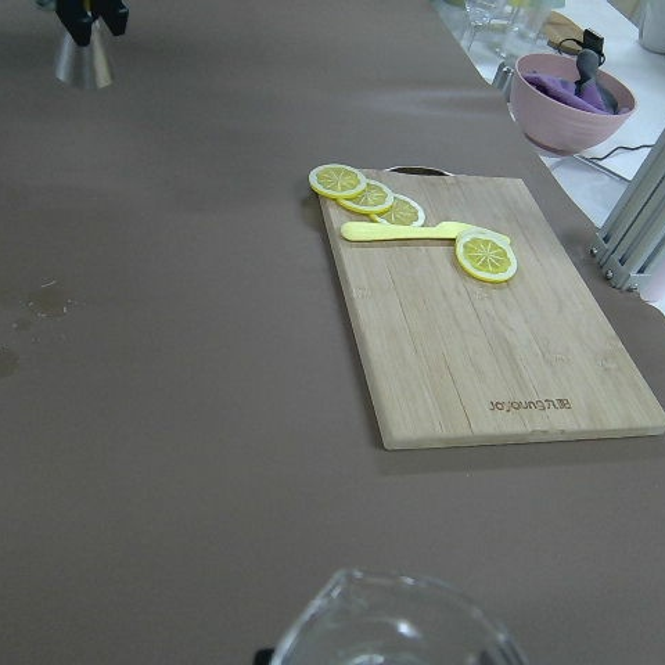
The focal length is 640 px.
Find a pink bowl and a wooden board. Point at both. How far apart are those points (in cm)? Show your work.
Pink bowl: at (559, 128), depth ≈ 96.4 cm
Wooden board: at (470, 360), depth ≈ 51.3 cm
Difference across the image ≈ 40.2 cm
Depth difference = 96.4 − 51.3 = 45.1 cm
Straight-line distance = √(difference across the image² + depth difference²) = √(40.2² + 45.1²) = 60.4 cm
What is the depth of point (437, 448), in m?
0.467
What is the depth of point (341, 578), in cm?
38.7
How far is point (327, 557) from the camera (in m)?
0.399
